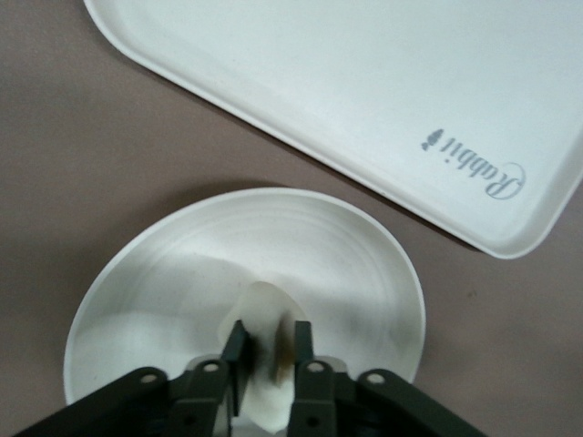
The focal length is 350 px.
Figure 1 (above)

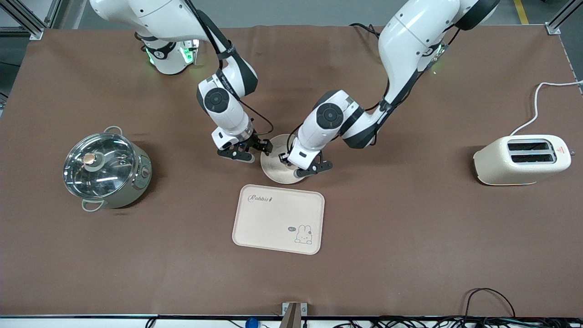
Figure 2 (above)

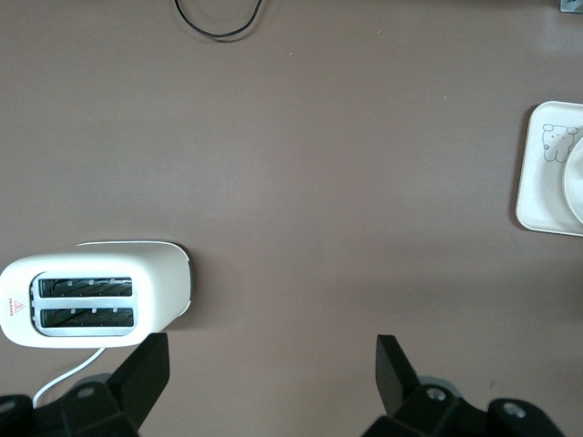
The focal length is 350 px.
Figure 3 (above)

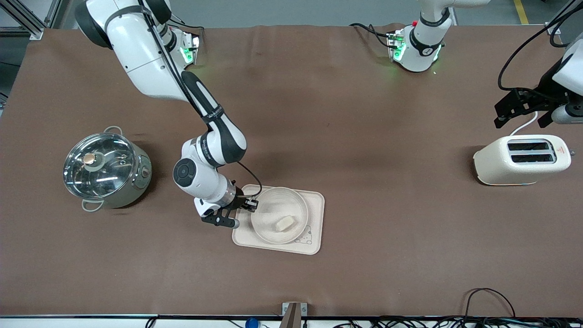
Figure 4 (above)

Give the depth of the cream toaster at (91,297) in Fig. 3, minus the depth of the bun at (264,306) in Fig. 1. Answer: 13 inches
